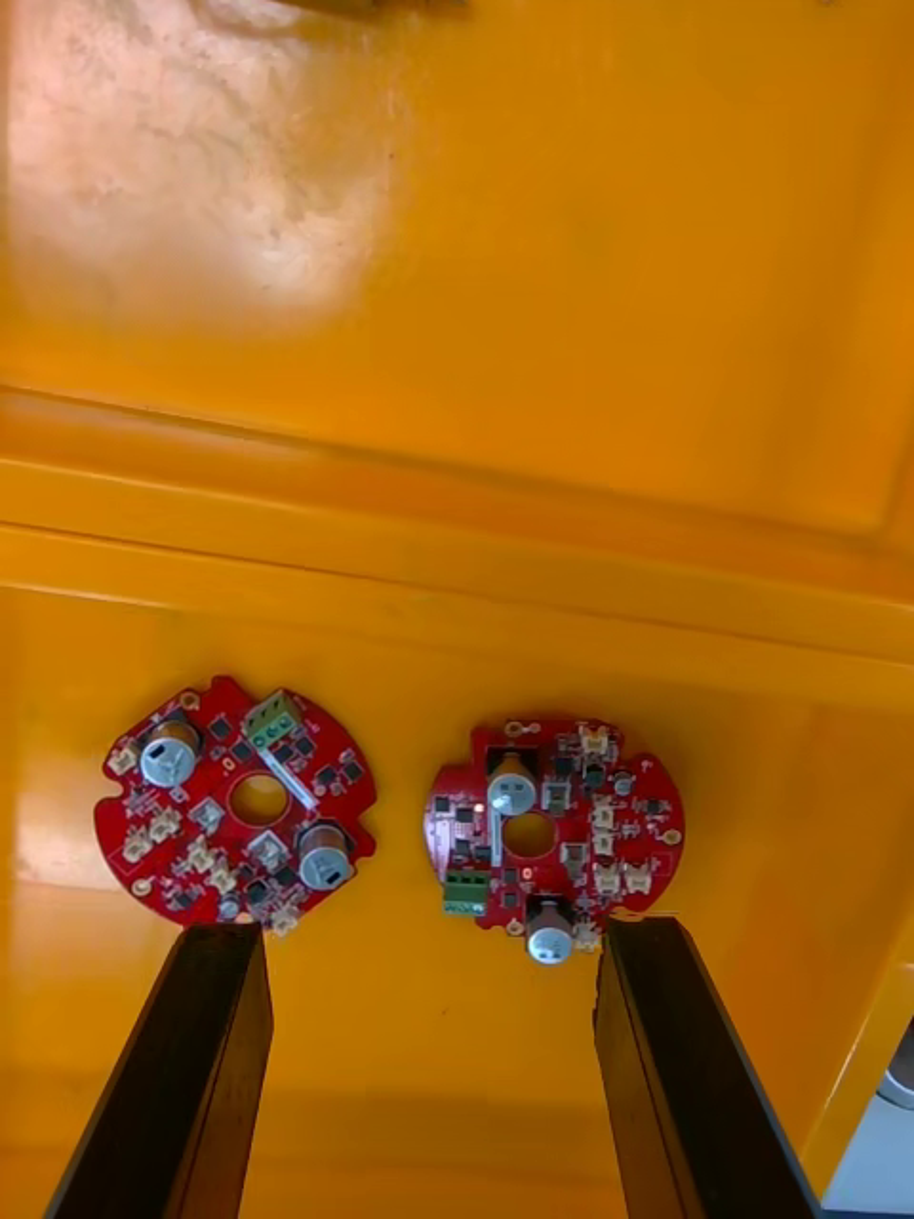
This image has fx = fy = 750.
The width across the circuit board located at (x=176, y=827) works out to 9 cm.
